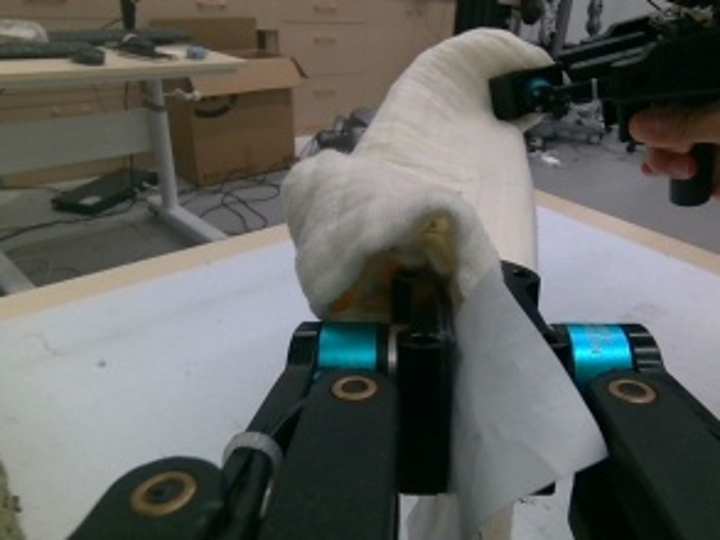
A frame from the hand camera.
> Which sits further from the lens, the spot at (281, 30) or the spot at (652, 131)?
The spot at (281, 30).
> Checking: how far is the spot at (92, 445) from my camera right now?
About 0.308 metres.
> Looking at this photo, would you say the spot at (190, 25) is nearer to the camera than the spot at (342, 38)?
Yes.
